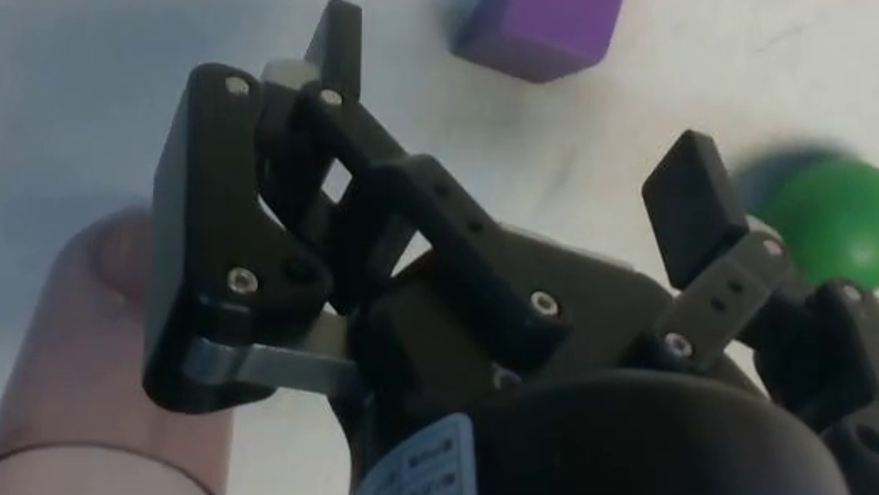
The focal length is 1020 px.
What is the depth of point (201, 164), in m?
0.16
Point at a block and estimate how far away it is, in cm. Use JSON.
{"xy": [541, 26], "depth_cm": 25.5}
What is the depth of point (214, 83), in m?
0.18
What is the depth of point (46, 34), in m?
0.29
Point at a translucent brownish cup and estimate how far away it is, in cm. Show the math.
Position in the image: (100, 484)
Opposite edges: (18, 358), (229, 439)
Size in the image = √((229 − 18)² + (439 − 358)²) = 226 px
Real size ≈ 6.3 cm
Distance from the camera = focal length × real size / size in the image = 1020 × 6.3 / 226 = 28.4 cm
